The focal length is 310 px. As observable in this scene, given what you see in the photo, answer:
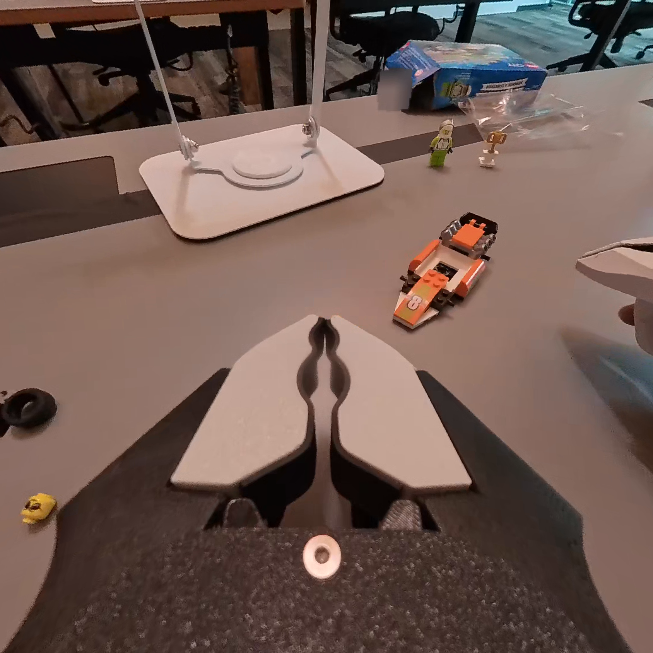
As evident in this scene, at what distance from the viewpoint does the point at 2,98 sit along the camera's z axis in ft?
7.494

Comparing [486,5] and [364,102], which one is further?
[486,5]

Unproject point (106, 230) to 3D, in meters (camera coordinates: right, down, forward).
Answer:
(-0.193, -0.083, 0.278)

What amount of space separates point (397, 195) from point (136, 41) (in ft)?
5.180

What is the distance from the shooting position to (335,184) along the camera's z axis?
1.073 ft

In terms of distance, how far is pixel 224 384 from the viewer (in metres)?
0.088

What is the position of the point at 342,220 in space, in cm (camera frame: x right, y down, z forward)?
(1.5, -9.8, 29.6)

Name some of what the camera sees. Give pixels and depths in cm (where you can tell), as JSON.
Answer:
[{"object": "blue box", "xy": [467, 74], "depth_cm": 43.3}, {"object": "clear plastic bag", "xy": [527, 115]}, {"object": "grey table", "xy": [157, 332], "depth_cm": 21.2}, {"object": "green minifigure", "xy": [441, 145], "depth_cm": 34.7}, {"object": "black tyre", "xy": [28, 408], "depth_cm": 17.3}]

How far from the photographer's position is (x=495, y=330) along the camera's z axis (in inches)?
8.63

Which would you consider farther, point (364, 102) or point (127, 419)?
point (364, 102)

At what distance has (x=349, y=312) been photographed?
22.7 cm

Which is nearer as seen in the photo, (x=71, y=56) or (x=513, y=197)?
(x=513, y=197)

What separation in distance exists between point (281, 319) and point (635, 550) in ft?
0.730

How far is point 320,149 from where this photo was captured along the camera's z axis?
37.3 cm

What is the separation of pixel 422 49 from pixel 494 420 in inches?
21.63

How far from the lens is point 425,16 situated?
1978mm

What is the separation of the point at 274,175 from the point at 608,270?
0.284 metres

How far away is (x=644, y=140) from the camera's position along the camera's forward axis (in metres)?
0.429
